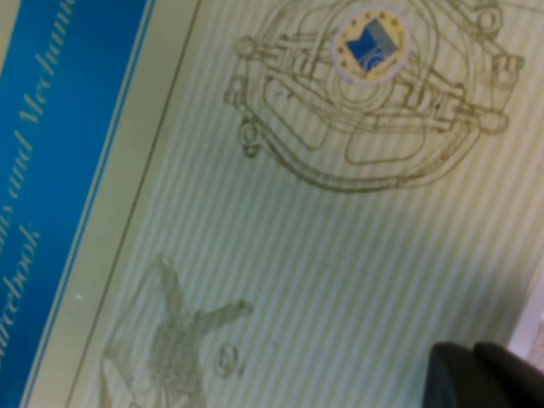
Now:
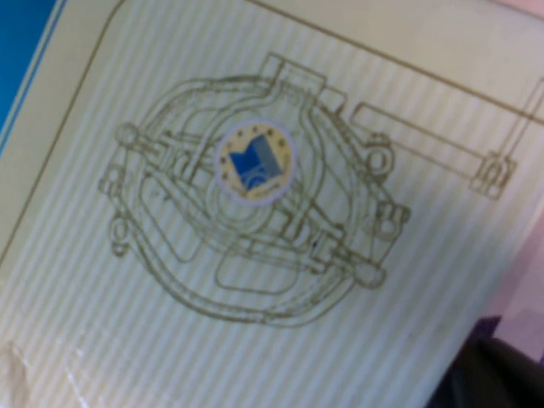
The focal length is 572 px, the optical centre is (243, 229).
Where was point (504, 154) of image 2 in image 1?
out of view
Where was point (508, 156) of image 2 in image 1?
out of view
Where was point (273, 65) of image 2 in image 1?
out of view
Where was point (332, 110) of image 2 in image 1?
out of view
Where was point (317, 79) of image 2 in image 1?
out of view
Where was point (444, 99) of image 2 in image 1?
out of view
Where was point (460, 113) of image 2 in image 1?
out of view
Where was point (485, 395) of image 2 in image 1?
on the gripper
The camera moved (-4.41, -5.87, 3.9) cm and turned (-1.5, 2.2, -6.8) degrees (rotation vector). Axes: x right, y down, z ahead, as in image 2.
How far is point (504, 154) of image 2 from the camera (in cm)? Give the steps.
In image 1: out of view, so can't triangulate
Depth by eye ≈ 12.3 cm
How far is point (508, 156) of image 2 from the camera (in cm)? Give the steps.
In image 1: out of view, so can't triangulate
Depth by eye ≈ 12.3 cm
